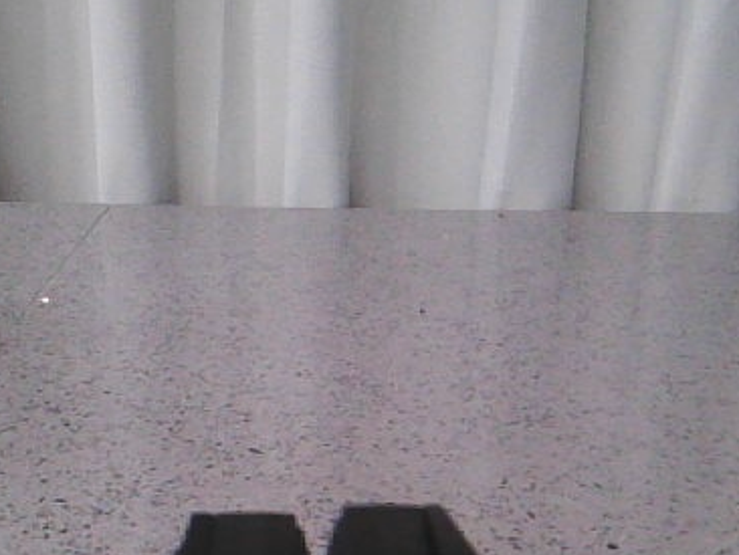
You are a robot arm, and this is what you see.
Operator: What distance is point column 162, row 380 from the camera at?
Robot: About 0.431 meters.
Operator: Work out how far point column 118, row 479 is from point column 534, row 352.
Robot: About 0.217 meters.
Operator: Estimate the distance between the camera and point column 148, row 551.
Robot: About 0.308 meters.
Operator: Estimate the camera's range to point column 441, row 41.
Robot: About 0.716 meters.
Operator: Which is nearer in depth, point column 118, row 479 or point column 534, row 352?
Robot: Point column 118, row 479.
Operator: Please report the distance between the lens and point column 511, row 321.
Robot: About 0.519 meters.
